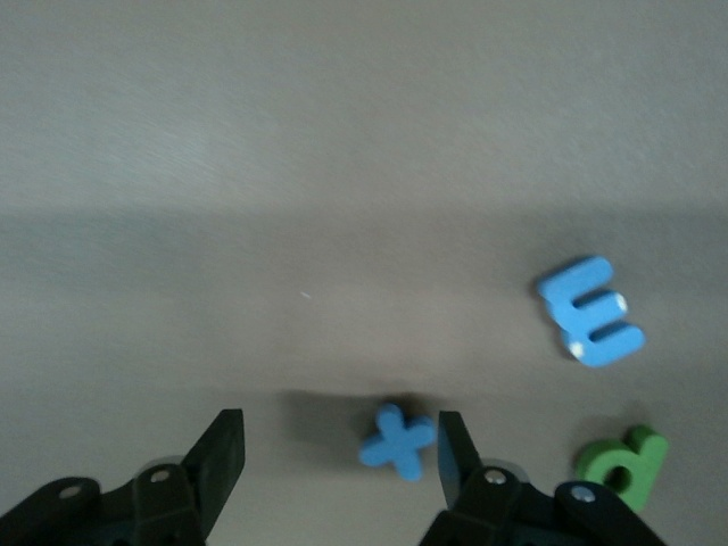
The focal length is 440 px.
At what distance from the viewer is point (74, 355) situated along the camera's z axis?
17.2 cm

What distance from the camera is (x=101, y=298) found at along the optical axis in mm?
167

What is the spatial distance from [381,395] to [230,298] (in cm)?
6.7

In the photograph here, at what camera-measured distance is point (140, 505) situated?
98 mm

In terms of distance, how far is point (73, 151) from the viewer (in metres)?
0.16

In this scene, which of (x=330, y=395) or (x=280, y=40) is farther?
(x=330, y=395)

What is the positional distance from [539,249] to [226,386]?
0.417 ft

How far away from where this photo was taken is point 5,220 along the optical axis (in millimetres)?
164

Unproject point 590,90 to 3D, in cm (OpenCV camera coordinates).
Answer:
(7.4, -6.2, 14.4)

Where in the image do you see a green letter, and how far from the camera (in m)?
(623,464), 0.159 m

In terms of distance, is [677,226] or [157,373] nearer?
[677,226]

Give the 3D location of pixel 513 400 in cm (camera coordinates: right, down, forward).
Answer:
(5.5, 4.6, 16.5)

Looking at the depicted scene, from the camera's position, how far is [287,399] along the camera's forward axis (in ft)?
0.56

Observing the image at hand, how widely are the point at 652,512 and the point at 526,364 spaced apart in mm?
79

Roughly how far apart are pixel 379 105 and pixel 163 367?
0.13 metres

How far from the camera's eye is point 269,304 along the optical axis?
0.536ft

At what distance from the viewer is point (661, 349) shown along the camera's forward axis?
158 mm

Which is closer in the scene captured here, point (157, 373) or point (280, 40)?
point (280, 40)
